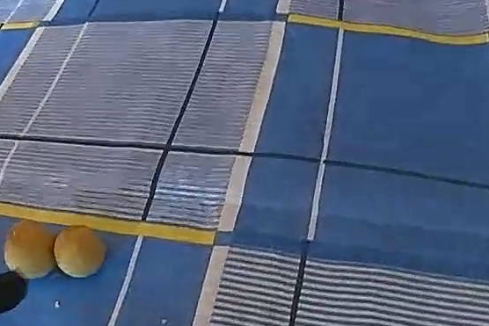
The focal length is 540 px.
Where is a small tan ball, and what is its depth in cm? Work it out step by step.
Pixel: (28, 241)
Edges: (29, 220), (29, 278)
Size in pixels = 278 - 220 = 58 px
Actual size ≈ 2.6 cm
Distance from the camera = focal length * actual size / size in pixels = 540 * 2.6 / 58 = 24.2 cm
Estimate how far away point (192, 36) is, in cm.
31.6
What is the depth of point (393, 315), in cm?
20.8
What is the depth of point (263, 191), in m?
0.249
